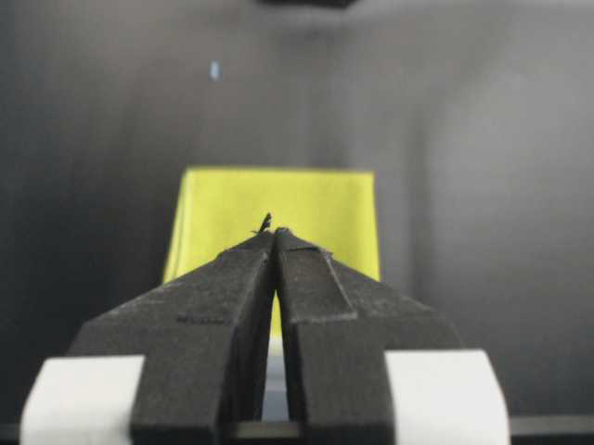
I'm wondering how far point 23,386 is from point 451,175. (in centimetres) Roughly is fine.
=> 38
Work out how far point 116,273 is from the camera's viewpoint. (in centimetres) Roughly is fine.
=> 46
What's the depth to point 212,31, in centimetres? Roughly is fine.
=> 60
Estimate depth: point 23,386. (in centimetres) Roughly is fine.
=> 41
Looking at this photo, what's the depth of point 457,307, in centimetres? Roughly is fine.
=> 45
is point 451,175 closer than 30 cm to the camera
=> No.
